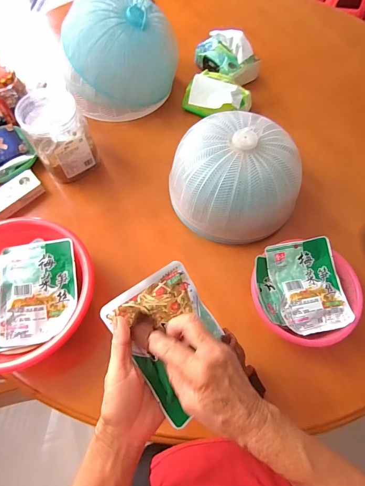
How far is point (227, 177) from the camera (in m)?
0.491
